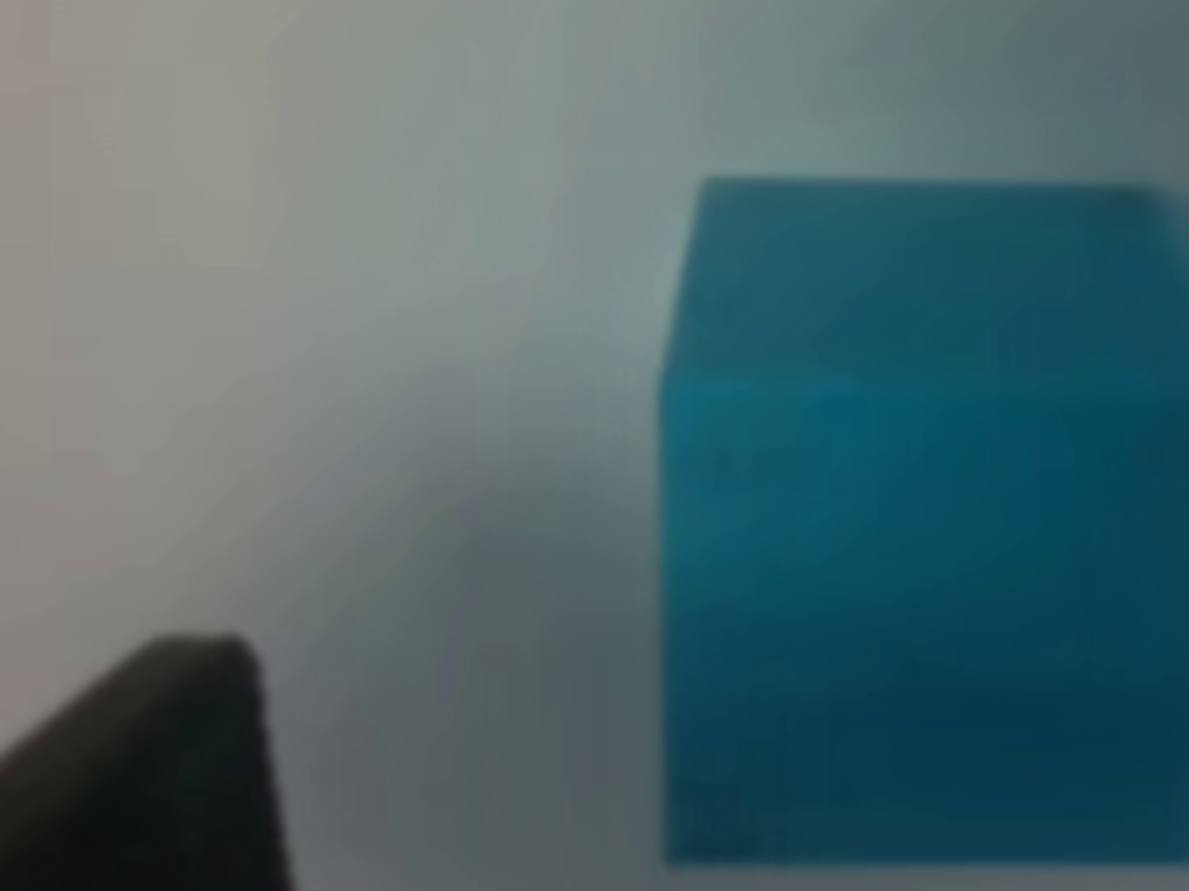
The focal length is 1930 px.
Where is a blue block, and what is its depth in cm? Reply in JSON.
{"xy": [949, 407], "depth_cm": 12.8}
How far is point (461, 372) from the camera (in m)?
0.171
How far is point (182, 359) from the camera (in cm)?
16.9
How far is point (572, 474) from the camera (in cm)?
17.5
